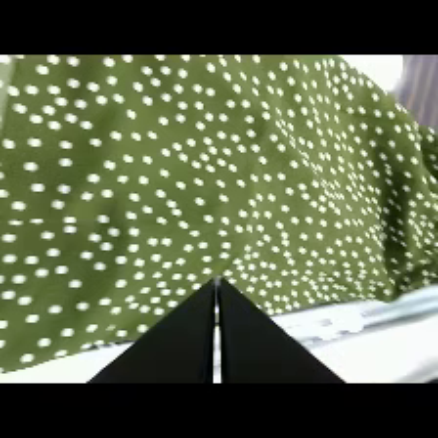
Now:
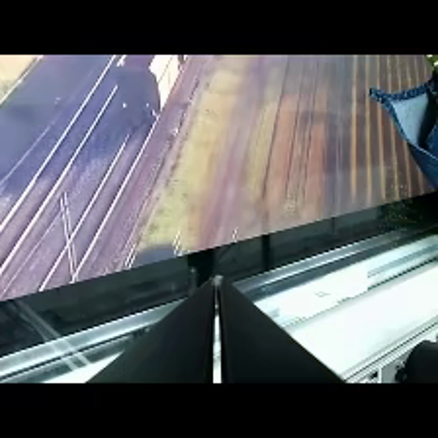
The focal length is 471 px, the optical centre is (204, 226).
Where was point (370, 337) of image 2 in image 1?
[393, 367]
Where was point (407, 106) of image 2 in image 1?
out of view
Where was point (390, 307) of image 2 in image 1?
[414, 343]
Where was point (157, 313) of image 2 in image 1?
hidden
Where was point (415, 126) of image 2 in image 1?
out of view
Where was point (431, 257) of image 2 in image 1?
out of view
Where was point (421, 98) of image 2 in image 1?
out of view
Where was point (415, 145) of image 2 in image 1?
out of view
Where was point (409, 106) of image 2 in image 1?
out of view
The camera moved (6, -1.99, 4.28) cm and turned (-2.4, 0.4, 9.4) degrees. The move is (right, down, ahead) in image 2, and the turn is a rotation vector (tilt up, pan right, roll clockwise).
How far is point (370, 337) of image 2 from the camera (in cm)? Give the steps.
Match in image 1: (393, 367)
Lens distortion: small
Without the rotation = (393, 367) rotated by (2.4, -0.4, -9.4) degrees = (406, 314)
Shift in x = 406 - 370 = 36 px
Pixels from centre = 406 - 204 = 202 px
Depth = (focal length * move right - pixels from centre * move ahead) / shift = (471 * 6 - 202 * 4.28) / 36 = (2826 - 864.56) / 36 = 1961.44 / 36 = 54.5 cm
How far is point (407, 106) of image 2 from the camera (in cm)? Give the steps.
Match in image 1: out of view, so can't triangulate
Depth by eye ≈ 53.8 cm
